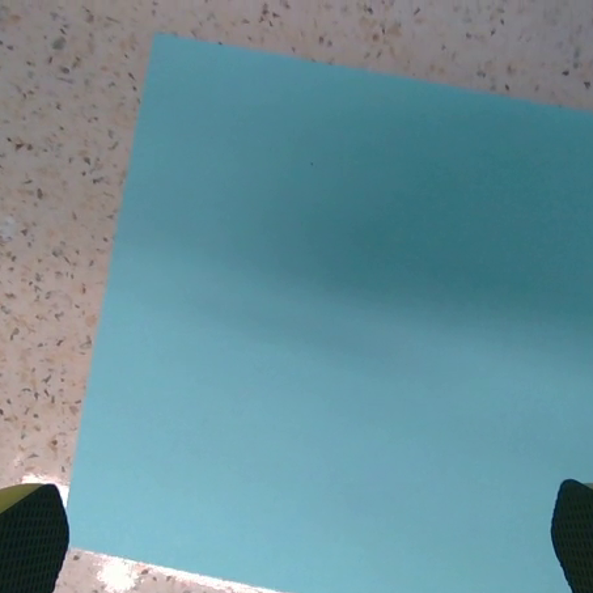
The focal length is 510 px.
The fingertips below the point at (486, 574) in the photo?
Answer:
No
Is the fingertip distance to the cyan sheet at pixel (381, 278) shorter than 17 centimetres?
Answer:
Yes
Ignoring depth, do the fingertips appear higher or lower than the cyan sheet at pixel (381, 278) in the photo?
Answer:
Lower
